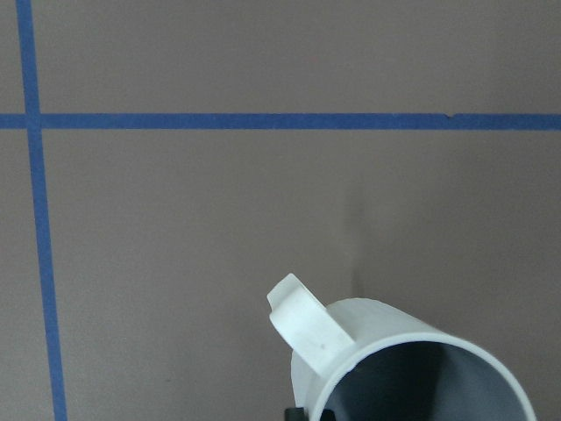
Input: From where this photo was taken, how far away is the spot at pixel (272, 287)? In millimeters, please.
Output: 274
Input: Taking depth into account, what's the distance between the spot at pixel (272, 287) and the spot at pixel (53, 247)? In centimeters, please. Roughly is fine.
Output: 15
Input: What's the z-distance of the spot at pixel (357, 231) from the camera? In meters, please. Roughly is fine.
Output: 0.26
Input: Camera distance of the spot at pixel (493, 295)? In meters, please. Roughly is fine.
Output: 0.26
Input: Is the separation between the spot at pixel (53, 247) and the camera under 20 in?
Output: Yes
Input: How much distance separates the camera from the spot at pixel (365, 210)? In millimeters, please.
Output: 261
